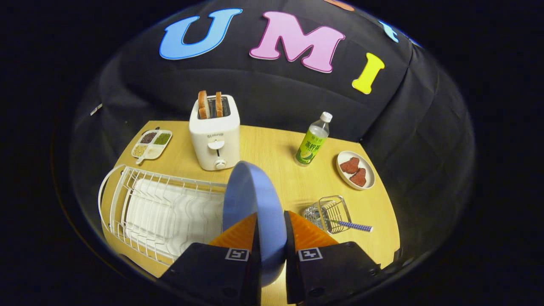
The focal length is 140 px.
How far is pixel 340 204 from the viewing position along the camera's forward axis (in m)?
0.388

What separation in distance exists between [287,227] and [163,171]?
41.9 cm

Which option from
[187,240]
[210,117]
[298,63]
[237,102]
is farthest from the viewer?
[237,102]

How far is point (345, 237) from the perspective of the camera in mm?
308

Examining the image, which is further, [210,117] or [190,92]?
[190,92]

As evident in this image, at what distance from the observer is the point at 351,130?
2.588ft

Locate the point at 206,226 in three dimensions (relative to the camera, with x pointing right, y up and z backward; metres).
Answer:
(-0.159, -0.179, -0.255)

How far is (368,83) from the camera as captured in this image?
49.9 cm

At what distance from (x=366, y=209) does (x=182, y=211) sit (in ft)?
1.850

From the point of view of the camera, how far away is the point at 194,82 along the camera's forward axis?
1.335ft

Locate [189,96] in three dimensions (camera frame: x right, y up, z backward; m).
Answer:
(-0.370, 0.304, -0.454)

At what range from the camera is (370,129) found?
0.831 metres

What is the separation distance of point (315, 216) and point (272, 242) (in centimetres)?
24.8

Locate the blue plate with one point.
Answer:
(255, 204)

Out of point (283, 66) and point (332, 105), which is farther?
point (332, 105)

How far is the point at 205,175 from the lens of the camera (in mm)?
363

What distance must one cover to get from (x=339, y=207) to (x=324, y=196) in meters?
0.068

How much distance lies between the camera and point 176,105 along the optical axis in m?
0.470
